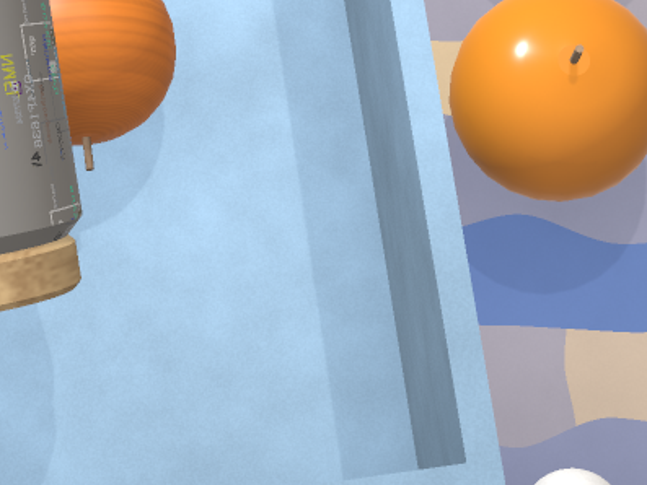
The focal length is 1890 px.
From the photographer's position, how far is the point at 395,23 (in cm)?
49.6

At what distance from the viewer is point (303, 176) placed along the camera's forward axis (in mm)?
607

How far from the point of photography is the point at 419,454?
0.57m

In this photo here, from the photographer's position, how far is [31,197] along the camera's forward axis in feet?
1.65

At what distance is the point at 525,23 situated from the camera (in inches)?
22.19

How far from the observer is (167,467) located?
58.2cm

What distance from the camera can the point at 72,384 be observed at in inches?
23.13

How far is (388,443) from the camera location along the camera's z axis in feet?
1.93
